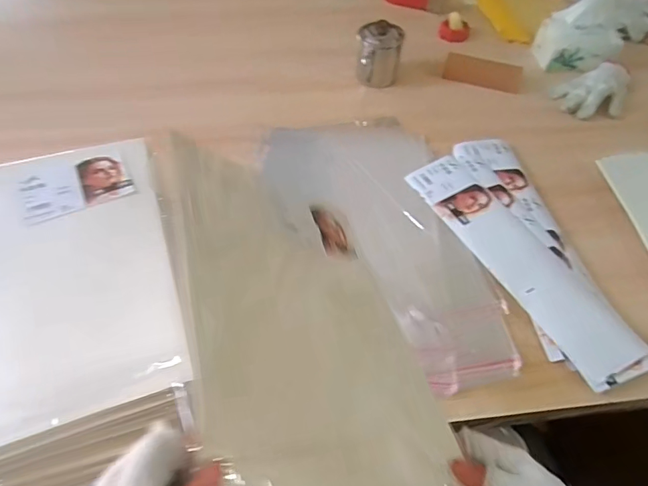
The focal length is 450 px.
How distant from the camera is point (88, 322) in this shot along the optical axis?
0.440 metres

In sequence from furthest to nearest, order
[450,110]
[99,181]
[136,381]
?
[450,110] → [99,181] → [136,381]

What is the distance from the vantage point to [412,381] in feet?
1.446

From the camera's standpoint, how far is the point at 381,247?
0.657m

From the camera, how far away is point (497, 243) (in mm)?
643

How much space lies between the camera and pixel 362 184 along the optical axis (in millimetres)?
718

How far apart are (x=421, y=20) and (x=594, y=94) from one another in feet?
1.551

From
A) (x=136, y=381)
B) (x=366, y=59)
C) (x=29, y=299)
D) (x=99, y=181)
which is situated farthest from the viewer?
(x=366, y=59)

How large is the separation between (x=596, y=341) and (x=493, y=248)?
17.0 centimetres

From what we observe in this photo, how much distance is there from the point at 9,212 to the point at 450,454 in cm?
53.2

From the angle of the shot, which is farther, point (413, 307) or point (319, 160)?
point (319, 160)

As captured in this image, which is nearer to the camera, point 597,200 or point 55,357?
point 55,357

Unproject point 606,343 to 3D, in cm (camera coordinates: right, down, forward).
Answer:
(34.4, 12.3, 55.2)

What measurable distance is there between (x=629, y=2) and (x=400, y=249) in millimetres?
805

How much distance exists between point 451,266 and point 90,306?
45.0 centimetres

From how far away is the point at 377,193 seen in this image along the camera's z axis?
71.3 centimetres

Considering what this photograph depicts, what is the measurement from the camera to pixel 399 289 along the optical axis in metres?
0.615

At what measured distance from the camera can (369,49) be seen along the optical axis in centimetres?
83.5

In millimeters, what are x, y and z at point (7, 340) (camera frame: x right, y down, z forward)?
(-300, 92, 430)

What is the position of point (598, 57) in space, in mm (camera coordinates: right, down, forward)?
(537, -362, 887)

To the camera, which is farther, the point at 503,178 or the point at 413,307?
the point at 503,178

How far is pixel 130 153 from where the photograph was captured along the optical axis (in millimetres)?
581

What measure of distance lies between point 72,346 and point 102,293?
0.196ft
